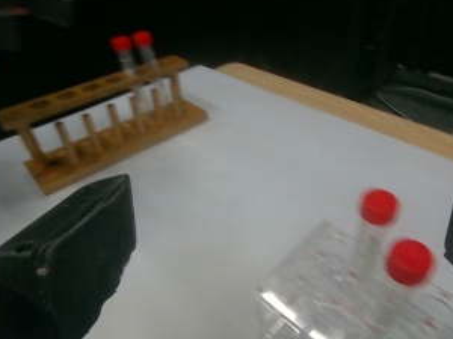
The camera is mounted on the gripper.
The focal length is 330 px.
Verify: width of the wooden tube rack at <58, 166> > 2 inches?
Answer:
Yes.
